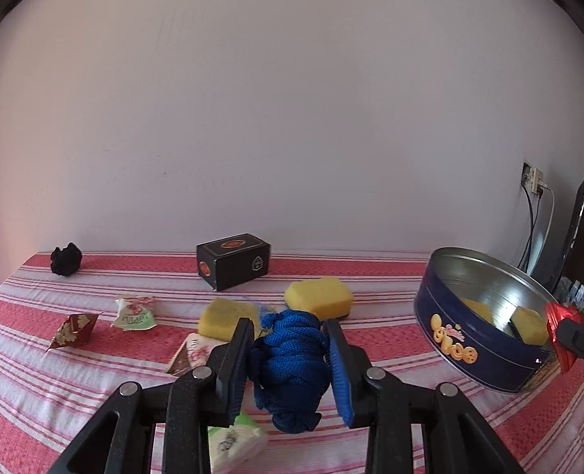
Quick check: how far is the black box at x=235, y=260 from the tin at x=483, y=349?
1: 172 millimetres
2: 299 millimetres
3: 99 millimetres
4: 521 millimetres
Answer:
2
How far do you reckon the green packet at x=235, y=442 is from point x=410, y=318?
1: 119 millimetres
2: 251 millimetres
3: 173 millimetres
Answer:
2
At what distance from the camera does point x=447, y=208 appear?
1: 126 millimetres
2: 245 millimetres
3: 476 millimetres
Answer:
3
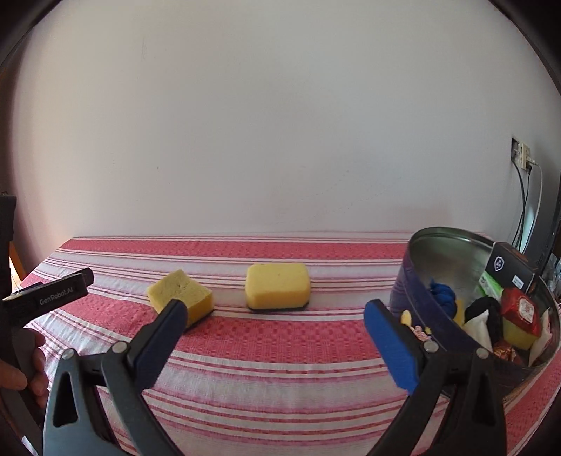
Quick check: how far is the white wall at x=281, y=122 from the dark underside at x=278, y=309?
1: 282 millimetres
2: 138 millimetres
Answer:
1
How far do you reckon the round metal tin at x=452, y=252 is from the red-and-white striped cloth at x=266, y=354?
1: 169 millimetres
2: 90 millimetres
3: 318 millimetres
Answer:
3
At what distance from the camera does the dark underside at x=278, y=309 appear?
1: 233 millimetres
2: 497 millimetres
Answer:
1
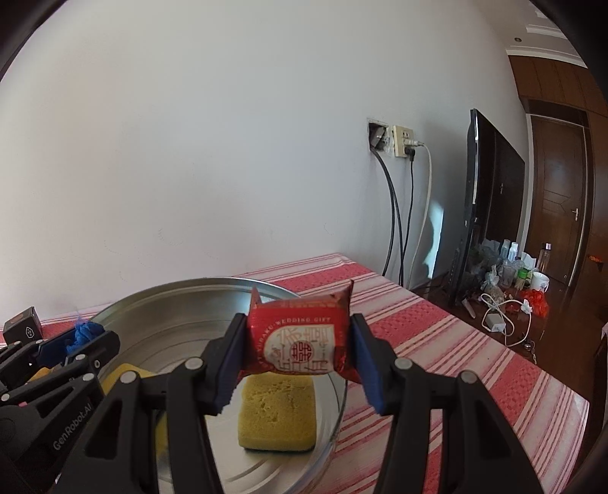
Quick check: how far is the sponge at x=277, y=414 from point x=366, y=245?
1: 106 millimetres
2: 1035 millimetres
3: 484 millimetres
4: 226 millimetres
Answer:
3
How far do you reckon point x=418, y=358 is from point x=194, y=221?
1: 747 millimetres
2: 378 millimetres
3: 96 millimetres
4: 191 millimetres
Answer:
2
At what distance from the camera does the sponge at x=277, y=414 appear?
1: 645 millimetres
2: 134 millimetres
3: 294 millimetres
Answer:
2
